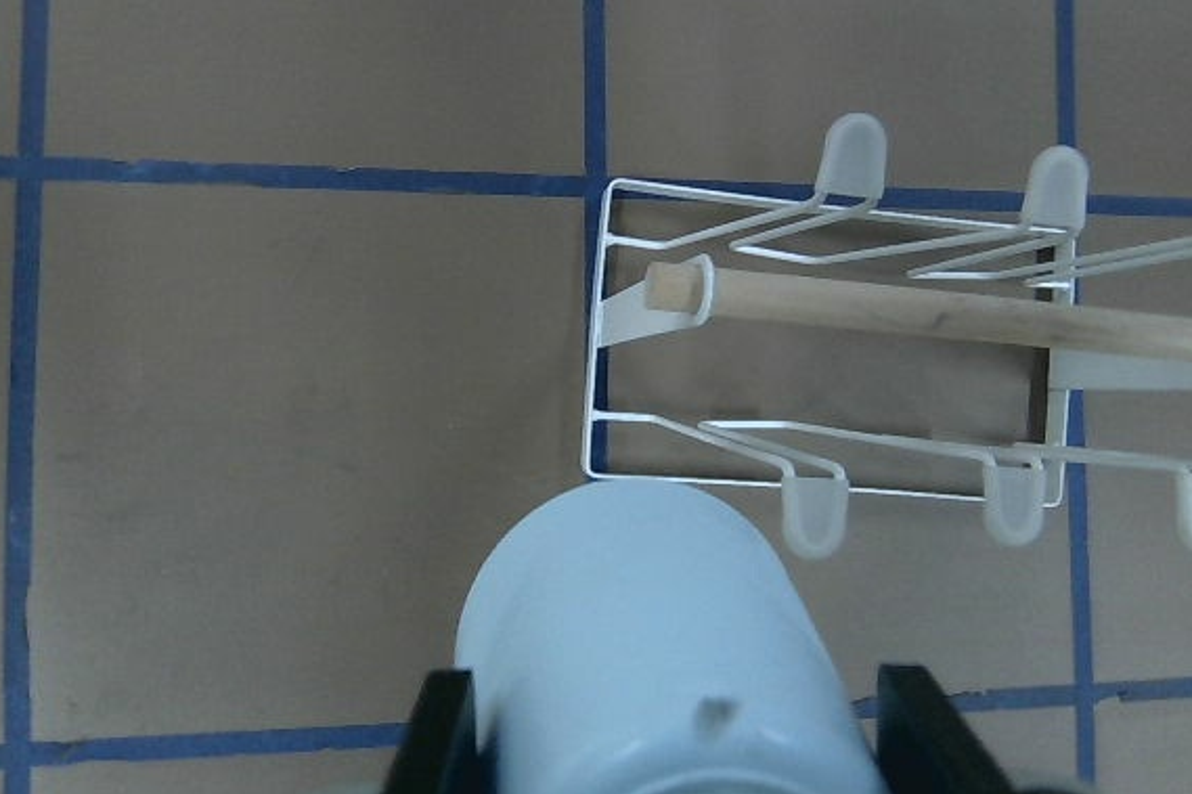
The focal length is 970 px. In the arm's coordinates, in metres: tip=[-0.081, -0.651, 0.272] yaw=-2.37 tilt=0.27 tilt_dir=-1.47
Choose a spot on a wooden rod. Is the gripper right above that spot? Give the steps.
Wooden rod: pixel (744, 294)
Spot straight below the gripper: (672, 713)
Gap right in the image ≈ 0.045 m
Gap up in the image ≈ 0.088 m
Image right, in the arm's axes = (cos(yaw), sin(yaw)) = (cos(-2.37), sin(-2.37)) = (-0.717, -0.697)
Image up, in the arm's axes = (-sin(yaw), cos(yaw)) = (0.697, -0.717)
Move = gap right × image right + gap up × image up = 0.045 × (-0.717, -0.697) + 0.088 × (0.697, -0.717) = (0.029, -0.094) m
Target = tip + move = (-0.081, -0.651) + (0.029, -0.094) = (-0.052, -0.745) m
Distance to move = √(0.029² + (-0.094)²) = 0.098 m
Lined up (within 0.02 m)? 0.098 ≥ 0.02, so no
